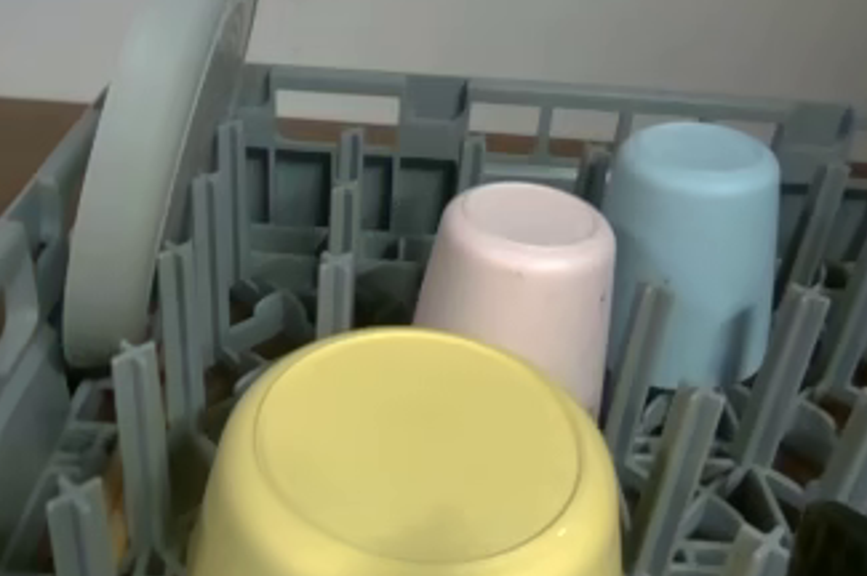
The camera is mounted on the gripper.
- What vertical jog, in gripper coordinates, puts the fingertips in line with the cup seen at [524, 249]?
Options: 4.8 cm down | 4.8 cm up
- 4.8 cm down
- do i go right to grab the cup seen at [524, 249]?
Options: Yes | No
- Yes
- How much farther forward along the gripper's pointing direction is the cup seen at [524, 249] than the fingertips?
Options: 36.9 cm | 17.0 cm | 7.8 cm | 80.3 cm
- 17.0 cm
